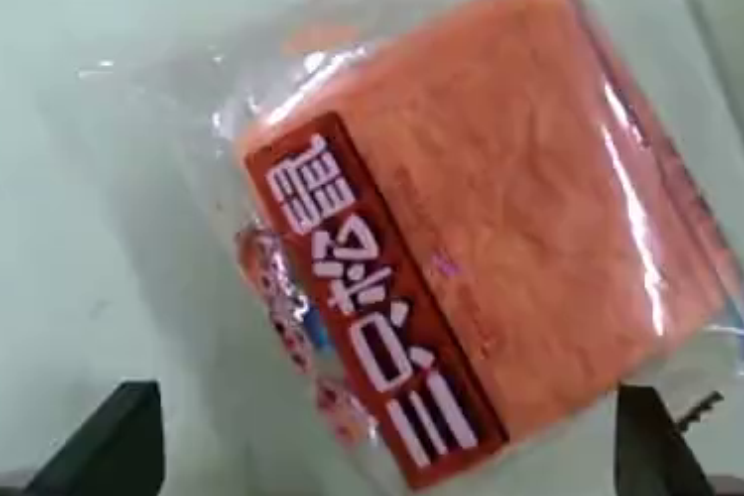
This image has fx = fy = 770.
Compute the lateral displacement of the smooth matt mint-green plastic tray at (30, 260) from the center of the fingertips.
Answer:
From here, 3.3 inches to the left.
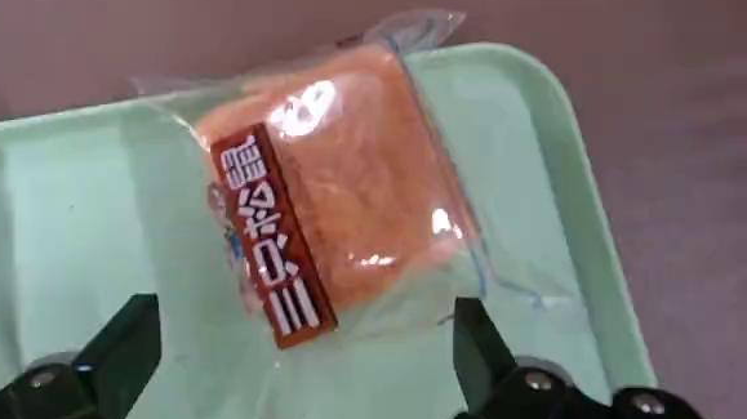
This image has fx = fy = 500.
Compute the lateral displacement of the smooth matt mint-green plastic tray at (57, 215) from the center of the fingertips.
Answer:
From here, 3.8 inches to the left.
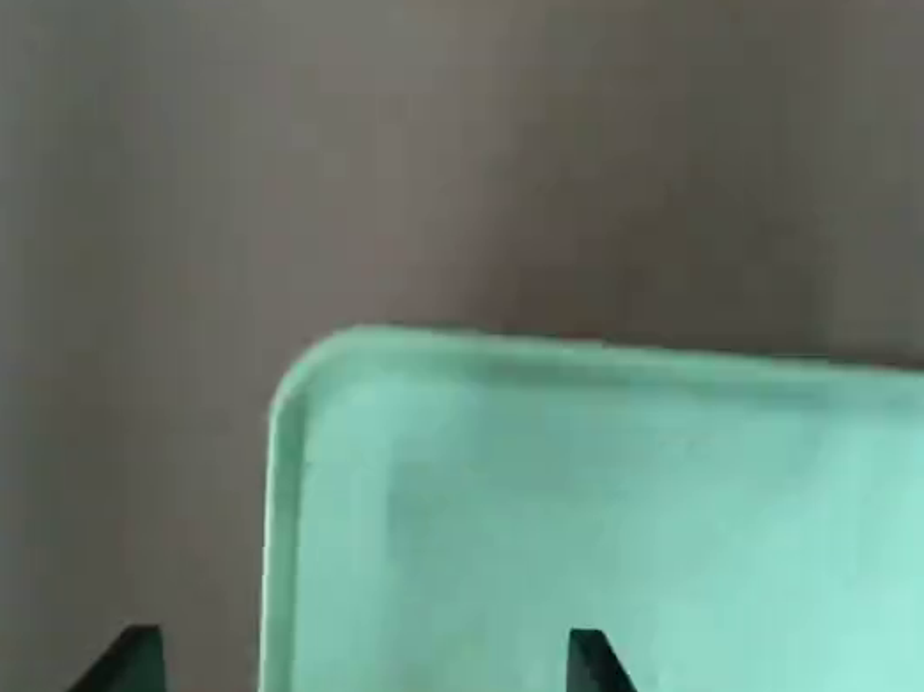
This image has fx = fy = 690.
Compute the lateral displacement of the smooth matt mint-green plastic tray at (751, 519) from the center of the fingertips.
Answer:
From here, 4.7 inches to the right.
